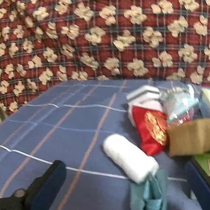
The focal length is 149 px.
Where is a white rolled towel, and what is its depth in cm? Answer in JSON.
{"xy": [129, 158], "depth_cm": 17.1}
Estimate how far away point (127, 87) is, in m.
0.491
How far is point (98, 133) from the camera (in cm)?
25.8
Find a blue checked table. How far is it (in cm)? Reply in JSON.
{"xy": [37, 128], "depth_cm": 26.7}
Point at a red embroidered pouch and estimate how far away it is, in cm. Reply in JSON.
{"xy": [151, 128], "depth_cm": 21.5}
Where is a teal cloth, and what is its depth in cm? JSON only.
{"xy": [150, 203], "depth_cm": 11.0}
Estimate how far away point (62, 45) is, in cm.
51.2
